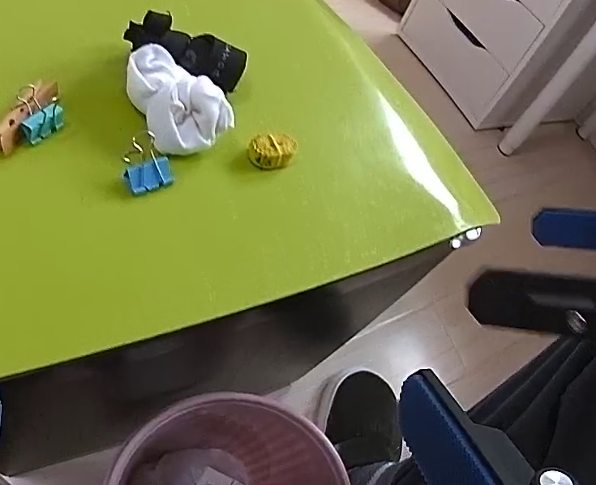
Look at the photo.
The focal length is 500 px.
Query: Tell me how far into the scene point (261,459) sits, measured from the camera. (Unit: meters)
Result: Roughly 0.498 meters from the viewpoint.
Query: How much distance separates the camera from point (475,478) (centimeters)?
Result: I'd estimate 7.9 centimeters.
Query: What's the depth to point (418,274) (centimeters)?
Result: I'd say 38.2 centimeters.
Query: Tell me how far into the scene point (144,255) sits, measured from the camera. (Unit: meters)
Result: It's about 0.248 meters away.
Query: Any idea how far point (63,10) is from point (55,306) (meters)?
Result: Best guess: 0.249 meters.
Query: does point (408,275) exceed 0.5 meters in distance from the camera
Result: No
